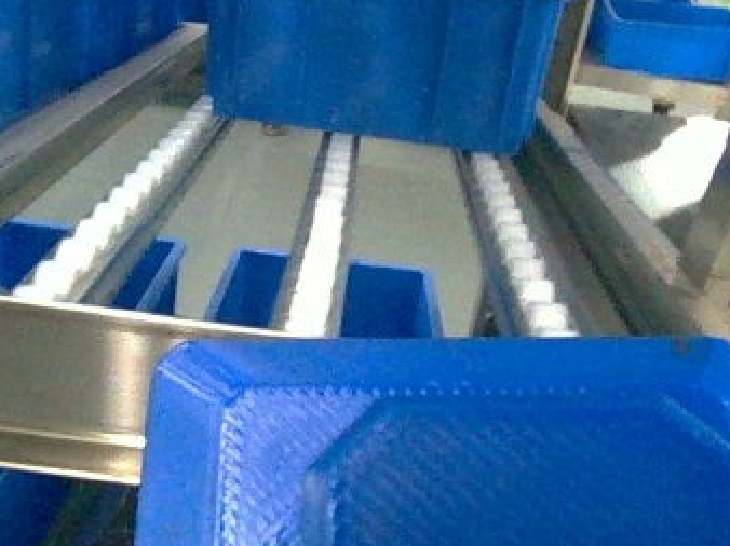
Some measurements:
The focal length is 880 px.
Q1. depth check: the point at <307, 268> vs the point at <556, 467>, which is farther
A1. The point at <307, 268> is further away.

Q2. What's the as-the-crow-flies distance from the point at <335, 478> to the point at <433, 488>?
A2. 0.7cm

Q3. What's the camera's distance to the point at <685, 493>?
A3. Roughly 6.4cm from the viewpoint.

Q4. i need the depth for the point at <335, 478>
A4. It's roughly 6.4cm from the lens.

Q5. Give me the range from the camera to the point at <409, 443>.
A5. It's roughly 6.6cm from the lens.

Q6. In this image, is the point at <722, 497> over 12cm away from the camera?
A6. no

